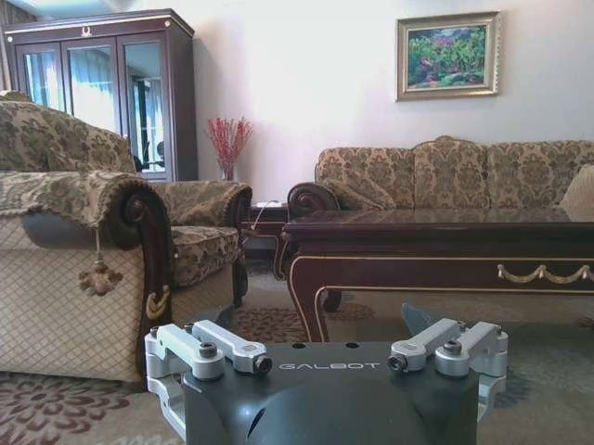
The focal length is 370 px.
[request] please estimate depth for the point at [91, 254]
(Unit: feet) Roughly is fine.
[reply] I'd estimate 3 feet.
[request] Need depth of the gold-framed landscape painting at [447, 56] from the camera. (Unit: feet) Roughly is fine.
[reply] About 9 feet from the camera.
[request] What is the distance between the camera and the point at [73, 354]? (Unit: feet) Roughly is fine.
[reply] 3 feet.
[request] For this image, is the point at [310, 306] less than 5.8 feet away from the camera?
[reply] Yes
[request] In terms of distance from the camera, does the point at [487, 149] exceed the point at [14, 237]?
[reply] Yes
